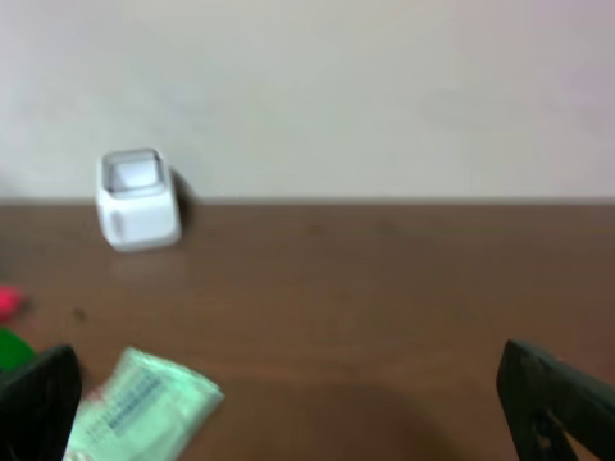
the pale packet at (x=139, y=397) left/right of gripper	left
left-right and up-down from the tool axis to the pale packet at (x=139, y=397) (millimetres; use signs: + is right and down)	[-99, 151]
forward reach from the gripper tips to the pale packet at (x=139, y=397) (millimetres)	137
